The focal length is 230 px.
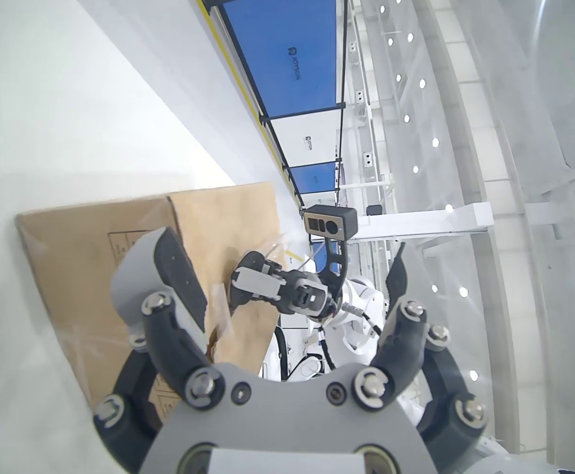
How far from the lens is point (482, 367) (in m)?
4.897

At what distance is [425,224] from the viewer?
6007 mm

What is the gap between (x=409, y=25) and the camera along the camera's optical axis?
17.584 ft

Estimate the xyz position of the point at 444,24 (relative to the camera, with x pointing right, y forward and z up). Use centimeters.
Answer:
(361.8, 468.6, 492.4)

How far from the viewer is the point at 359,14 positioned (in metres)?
6.189

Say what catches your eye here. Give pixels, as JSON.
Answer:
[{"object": "box", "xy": [76, 249]}]

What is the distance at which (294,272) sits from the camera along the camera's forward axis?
0.251m

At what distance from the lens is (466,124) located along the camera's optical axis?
4.821 m

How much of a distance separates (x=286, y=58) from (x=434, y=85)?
5102 mm

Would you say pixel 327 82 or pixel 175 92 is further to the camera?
pixel 327 82

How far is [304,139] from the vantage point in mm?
3458

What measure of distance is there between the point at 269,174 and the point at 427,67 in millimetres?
5330

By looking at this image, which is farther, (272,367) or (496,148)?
(496,148)

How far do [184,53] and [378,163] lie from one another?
612.1 centimetres

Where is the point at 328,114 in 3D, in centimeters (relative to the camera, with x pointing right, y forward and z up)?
(54.7, 295.0, 162.4)

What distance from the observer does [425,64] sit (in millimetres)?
5278

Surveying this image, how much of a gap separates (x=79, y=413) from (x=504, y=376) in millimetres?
7430

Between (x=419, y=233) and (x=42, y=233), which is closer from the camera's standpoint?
(x=42, y=233)
